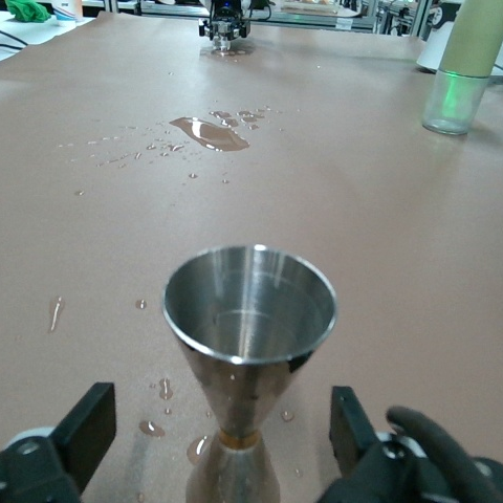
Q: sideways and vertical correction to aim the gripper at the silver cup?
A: right 11 mm / up 47 mm
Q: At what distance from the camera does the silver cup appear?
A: roughly 134 mm
